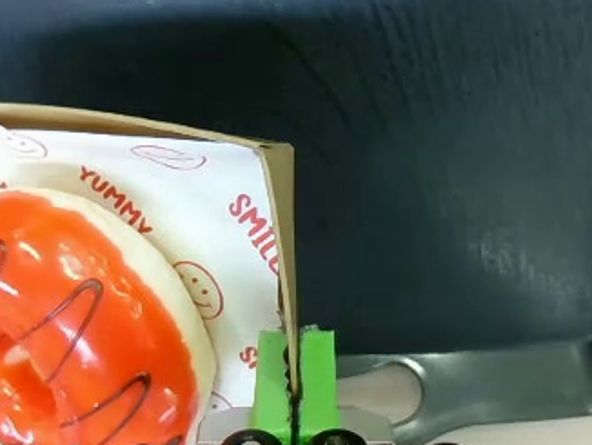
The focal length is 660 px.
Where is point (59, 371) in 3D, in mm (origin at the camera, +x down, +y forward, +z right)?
(33, 136, -52)

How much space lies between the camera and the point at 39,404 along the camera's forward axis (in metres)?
0.144

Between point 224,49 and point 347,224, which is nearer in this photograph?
point 224,49

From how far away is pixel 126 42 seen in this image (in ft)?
0.701

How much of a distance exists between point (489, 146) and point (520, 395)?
0.104 m

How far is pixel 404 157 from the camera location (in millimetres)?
222

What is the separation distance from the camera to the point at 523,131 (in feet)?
0.699

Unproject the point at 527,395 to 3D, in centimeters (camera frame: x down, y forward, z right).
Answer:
(7.0, 24.8, 9.3)

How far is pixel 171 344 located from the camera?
14.0 cm

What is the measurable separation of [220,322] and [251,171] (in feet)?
0.127

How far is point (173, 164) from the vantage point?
0.448ft

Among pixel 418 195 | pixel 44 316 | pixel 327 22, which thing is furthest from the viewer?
pixel 418 195

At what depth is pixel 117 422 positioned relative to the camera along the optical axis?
0.141 m

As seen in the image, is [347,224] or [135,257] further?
[347,224]

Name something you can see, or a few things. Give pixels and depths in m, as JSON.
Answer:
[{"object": "paper-lined box", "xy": [246, 197], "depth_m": 0.138}]

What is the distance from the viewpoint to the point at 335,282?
249mm

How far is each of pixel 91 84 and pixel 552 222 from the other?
17.3 cm

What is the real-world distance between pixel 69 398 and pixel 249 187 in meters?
0.062
